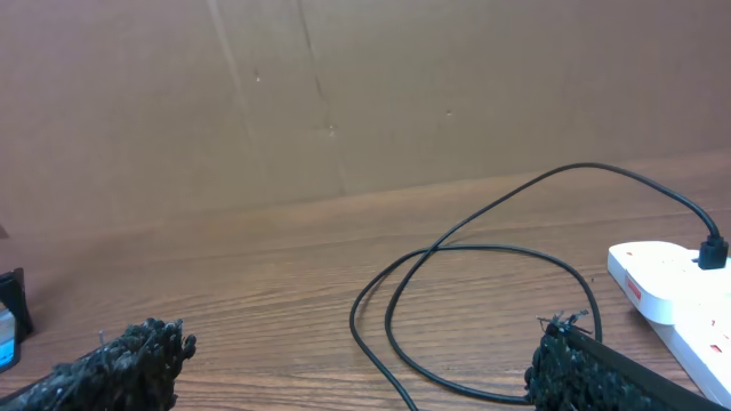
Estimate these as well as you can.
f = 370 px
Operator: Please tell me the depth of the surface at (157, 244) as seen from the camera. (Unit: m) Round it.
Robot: Roughly 0.64 m from the viewpoint.
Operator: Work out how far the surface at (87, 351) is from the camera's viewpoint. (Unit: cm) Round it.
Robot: 42 cm.
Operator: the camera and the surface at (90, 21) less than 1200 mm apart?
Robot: Yep.
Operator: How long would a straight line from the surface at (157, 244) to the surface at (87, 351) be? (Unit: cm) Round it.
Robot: Best guess: 25 cm.
